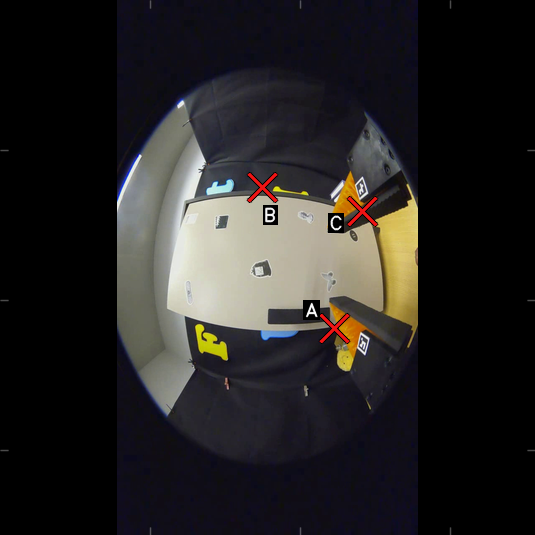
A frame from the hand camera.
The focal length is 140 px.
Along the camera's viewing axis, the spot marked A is 79.4 centimetres out.
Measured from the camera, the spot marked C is 7.7 centimetres away.
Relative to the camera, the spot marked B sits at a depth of 90.4 centimetres.
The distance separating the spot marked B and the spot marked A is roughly 118.3 centimetres.
